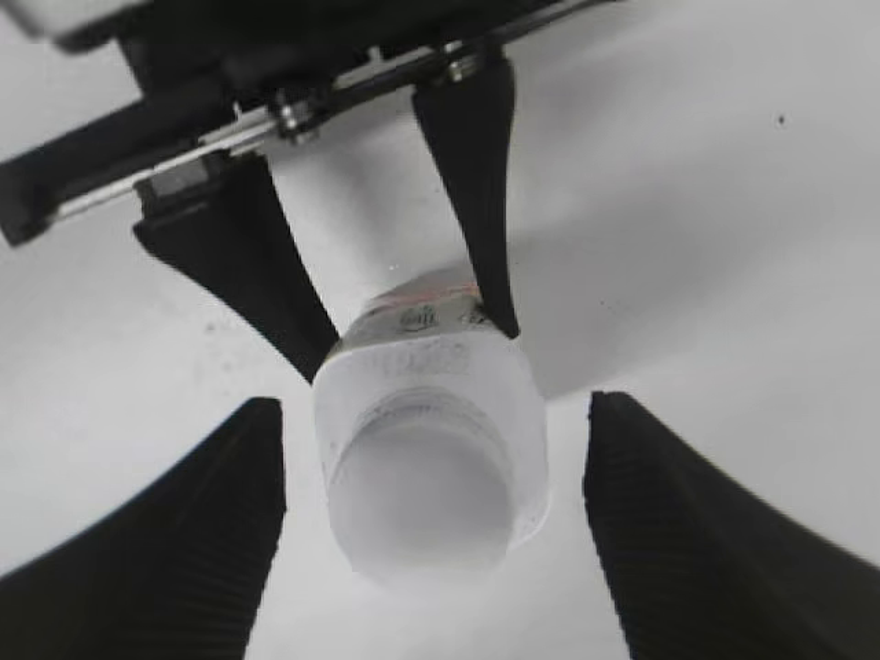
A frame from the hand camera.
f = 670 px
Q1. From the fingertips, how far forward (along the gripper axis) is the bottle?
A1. 1.5 centimeters

